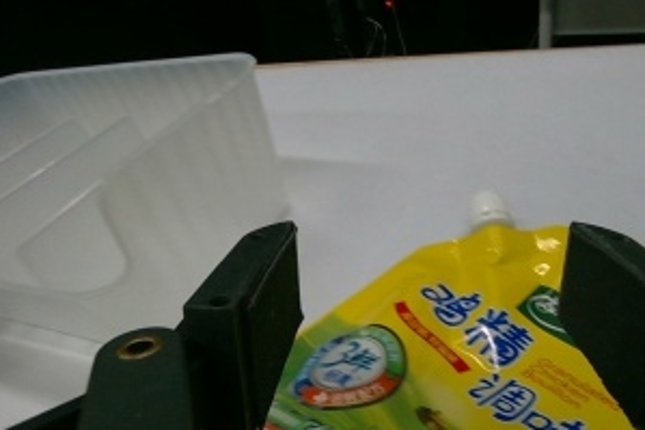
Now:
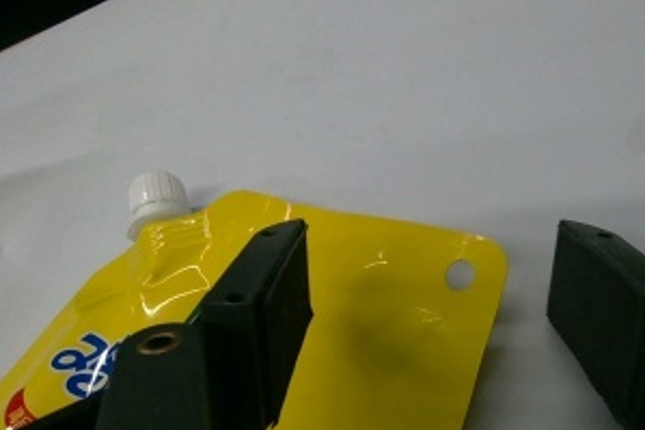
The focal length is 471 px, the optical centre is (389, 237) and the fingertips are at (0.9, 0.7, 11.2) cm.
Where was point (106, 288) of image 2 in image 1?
[442, 260]
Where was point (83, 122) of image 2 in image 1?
[362, 139]
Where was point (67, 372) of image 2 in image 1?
[432, 303]
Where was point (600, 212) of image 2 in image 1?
out of view
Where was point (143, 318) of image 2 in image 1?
[491, 286]
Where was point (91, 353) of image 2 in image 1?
[445, 297]
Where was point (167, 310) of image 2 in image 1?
[512, 287]
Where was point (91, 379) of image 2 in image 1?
[449, 314]
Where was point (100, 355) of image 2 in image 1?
[451, 300]
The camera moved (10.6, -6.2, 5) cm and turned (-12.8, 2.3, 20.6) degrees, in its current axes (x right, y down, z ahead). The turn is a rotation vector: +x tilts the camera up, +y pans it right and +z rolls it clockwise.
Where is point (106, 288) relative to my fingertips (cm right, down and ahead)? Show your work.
Match in image 1: (442, 260)
Lens distortion: small
With the camera's turn undone = (442, 260) rotated by (12.8, -2.3, -20.6) degrees = (410, 139)
Shift in x = 410 - 106 = 304 px
Pixels from centre = 410 - 389 = 21 px
Depth = (focal length × move right - pixels from centre × move ahead) / shift = (471 × 10.6 - 21 × 5) / 304 = (4992.6 - 105) / 304 = 4887.6 / 304 = 16.1 cm
Right of the camera = (x - centre x) × depth / focal length = (106 - 389) × 16.1 / 471 = -9.7 cm
Down from the camera = (y - centre y) × depth / focal length = (288 - 237) × 16.1 / 471 = 1.7 cm
Offset = (right, down, depth) - fingertips = (-9.7, 1.7, 16.1) - (0.9, 0.7, 11.2) = (-10.6, 1.0, 4.9) cm
Would the fingertips close on that exact spot? no
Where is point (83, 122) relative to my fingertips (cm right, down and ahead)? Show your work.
Match in image 1: (362, 139)
Lens distortion: small
With the camera's turn undone = (362, 139) rotated by (12.8, -2.3, -20.6) degrees = (286, 45)
Shift in x = 286 - 83 = 203 px
Pixels from centre = 286 - 389 = -103 px
Depth = (focal length × move right - pixels from centre × move ahead) / shift = (471 × 10.6 - (-103) × 5) / 203 = (4992.6 - (-515)) / 203 = 5507.6 / 203 = 27.1 cm
Right of the camera ≈ -17.8 cm
Down from the camera ≈ -6.7 cm
Offset = (right, down, depth) - fingertips = (-17.8, -6.7, 27.1) - (0.9, 0.7, 11.2) = (-18.7, -7.4, 15.9) cm
Would the fingertips close on that exact spot? no
